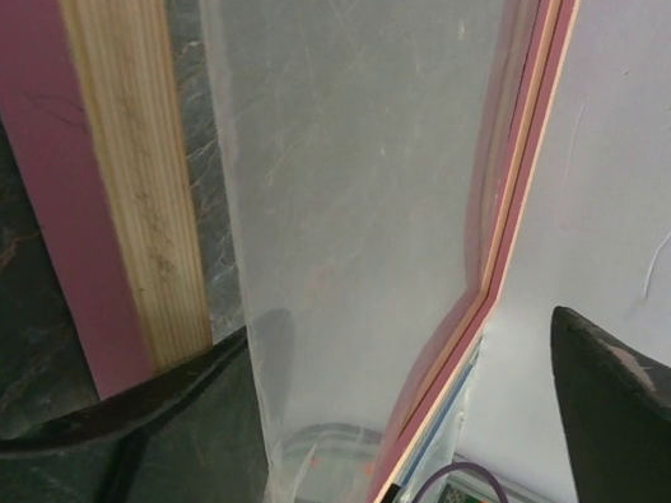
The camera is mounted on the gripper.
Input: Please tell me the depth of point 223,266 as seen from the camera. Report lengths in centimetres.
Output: About 15.0 cm.
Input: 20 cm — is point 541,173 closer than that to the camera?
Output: no
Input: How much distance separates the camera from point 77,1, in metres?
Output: Around 0.070 m.
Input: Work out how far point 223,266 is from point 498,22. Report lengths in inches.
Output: Approximately 7.9 in.
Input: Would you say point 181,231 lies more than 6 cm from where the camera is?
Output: yes
